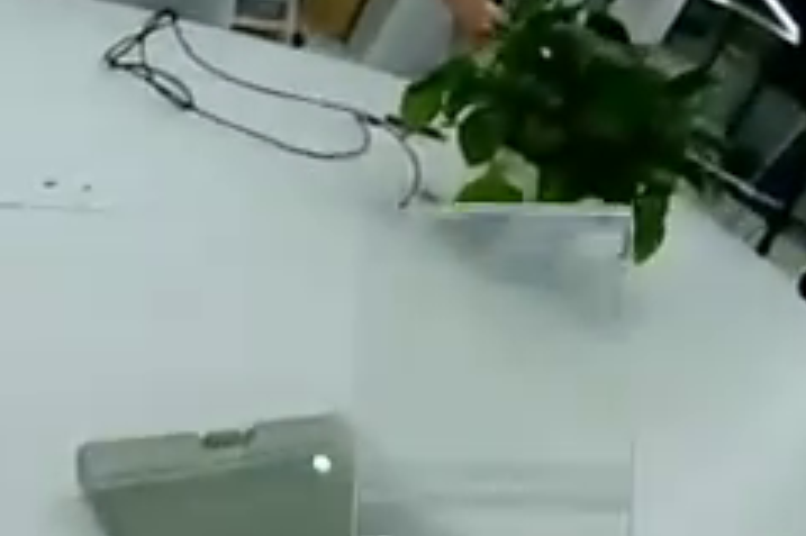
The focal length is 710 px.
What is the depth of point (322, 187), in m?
0.749
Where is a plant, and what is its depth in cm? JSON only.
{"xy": [561, 116], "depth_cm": 70.2}
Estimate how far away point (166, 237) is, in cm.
51.4
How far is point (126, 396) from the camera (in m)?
0.358
